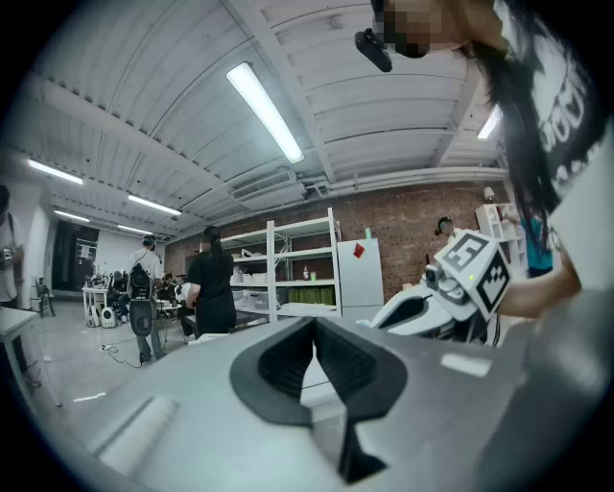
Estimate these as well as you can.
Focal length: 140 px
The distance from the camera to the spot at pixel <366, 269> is 176cm.
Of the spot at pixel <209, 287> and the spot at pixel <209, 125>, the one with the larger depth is the spot at pixel <209, 125>.
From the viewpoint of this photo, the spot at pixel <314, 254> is 214cm away.
